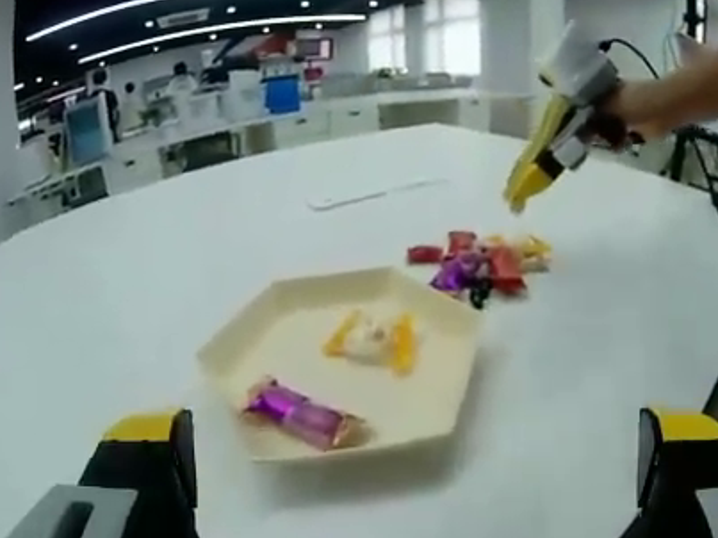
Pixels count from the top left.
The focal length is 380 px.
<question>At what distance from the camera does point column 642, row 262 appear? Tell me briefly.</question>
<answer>Point column 642, row 262 is at a depth of 372 millimetres.</answer>
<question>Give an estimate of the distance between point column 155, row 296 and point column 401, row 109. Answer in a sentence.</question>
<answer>The 3D distance between point column 155, row 296 and point column 401, row 109 comes to 3181 millimetres.</answer>
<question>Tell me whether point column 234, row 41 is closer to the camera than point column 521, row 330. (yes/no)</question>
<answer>No.</answer>
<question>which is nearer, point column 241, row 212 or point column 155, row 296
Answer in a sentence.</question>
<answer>In the comparison between point column 241, row 212 and point column 155, row 296, the closer to the camera is point column 155, row 296.</answer>
